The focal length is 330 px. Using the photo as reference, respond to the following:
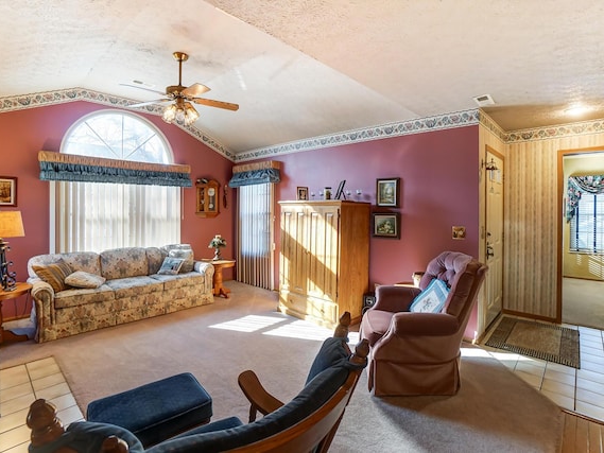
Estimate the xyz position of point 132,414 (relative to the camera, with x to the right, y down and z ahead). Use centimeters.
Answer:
(-85, 94, 169)

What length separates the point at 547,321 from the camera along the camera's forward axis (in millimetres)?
4190

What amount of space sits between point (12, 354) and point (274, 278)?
3.56m

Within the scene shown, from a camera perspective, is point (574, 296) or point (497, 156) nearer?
point (497, 156)

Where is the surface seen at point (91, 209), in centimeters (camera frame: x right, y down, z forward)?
(-318, -26, 514)

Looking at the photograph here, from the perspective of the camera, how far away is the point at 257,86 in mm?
4199

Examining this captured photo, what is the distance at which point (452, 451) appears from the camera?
1992 mm

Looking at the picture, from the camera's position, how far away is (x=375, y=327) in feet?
9.20

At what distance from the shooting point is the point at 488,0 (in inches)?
72.7

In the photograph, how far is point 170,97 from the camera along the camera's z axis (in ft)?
10.8

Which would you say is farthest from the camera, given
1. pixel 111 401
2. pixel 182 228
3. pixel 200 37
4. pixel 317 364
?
pixel 182 228

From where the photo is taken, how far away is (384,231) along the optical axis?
4.37m

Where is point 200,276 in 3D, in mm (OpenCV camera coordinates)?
(-1553, 765, 5120)

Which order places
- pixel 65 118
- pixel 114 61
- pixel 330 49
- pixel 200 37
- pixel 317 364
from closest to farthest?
pixel 317 364, pixel 330 49, pixel 200 37, pixel 114 61, pixel 65 118

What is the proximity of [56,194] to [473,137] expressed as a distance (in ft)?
18.2

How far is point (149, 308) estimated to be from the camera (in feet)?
15.1

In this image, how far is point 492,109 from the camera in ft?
11.7

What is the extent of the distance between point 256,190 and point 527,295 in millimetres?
4669

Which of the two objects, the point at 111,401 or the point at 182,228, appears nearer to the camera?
the point at 111,401

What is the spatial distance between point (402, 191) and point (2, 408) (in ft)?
14.1

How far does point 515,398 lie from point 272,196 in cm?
452

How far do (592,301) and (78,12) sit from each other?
7470 mm

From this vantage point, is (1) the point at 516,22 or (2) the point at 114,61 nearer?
(1) the point at 516,22
